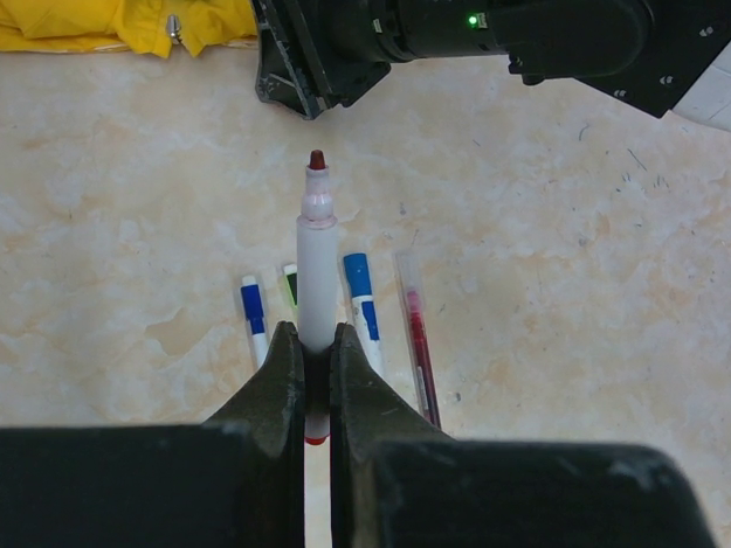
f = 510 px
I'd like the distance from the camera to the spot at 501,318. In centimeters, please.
about 39.3 centimetres
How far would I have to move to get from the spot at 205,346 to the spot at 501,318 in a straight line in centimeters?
about 21.9 centimetres
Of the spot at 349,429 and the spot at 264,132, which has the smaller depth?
the spot at 349,429
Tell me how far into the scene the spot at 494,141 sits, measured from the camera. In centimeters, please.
about 42.9 centimetres
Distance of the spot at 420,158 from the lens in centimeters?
about 40.8 centimetres
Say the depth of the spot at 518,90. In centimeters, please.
about 44.8 centimetres
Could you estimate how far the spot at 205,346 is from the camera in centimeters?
about 33.2 centimetres
